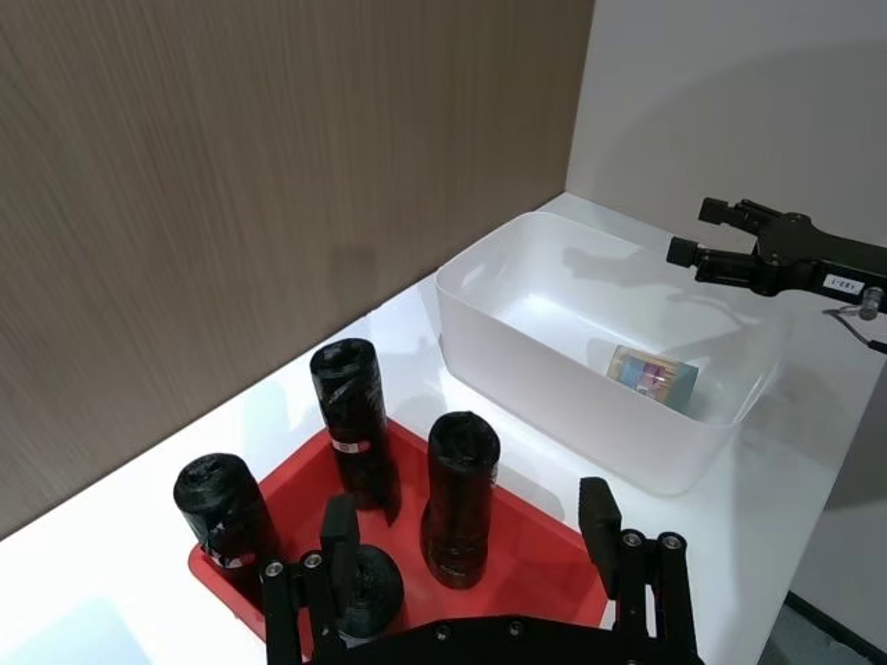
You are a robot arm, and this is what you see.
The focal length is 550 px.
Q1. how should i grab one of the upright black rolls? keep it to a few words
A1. grip gently around its sides

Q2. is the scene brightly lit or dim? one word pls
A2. bright

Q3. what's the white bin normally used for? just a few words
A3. storing or holding small items

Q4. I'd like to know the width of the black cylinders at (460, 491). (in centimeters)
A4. 3.9 centimetres.

